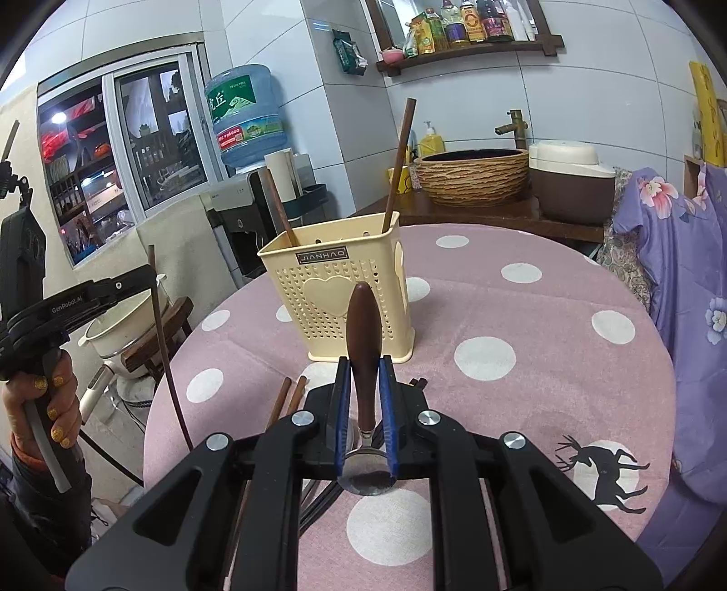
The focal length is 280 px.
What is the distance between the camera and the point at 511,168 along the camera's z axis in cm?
61.8

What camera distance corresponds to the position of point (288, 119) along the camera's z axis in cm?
89.4

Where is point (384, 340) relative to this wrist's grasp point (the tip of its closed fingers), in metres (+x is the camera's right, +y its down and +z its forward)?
(0.020, 0.015, 0.172)

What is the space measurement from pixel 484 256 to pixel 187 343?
58.7 centimetres

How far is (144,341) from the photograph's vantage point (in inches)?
18.51

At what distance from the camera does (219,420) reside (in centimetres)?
28.4

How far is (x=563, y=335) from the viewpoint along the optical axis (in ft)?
0.886

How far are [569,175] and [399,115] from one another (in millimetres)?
849

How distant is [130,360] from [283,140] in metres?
0.870

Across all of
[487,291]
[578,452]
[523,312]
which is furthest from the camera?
[487,291]

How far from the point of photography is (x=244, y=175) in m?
0.788

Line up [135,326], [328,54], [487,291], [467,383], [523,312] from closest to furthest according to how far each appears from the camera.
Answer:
1. [467,383]
2. [523,312]
3. [487,291]
4. [135,326]
5. [328,54]

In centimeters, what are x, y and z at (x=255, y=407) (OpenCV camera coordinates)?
(-13.0, 13.5, 29.5)

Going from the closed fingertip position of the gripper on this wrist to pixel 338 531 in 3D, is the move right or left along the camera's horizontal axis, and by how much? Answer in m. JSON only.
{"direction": "left", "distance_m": 0.022}

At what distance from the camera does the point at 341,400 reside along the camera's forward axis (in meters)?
0.087

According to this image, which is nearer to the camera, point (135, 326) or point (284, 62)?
point (135, 326)

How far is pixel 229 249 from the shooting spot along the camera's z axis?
1.083 meters

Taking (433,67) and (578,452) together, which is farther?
(433,67)

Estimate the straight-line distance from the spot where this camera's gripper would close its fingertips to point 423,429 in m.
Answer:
0.061

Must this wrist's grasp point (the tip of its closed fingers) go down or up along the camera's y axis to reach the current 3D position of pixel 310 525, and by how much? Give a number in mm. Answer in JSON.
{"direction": "down", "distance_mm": 152}

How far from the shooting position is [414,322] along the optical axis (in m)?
0.368

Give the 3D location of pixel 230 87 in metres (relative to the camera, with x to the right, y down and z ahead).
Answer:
(-0.453, -0.694, 0.669)

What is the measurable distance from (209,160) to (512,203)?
116.0 centimetres

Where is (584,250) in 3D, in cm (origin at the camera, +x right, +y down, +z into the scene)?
(55.7, -10.9, 54.2)

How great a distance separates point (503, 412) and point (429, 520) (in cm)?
12.0

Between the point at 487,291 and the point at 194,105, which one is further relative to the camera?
the point at 194,105

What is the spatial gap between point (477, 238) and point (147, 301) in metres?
0.791
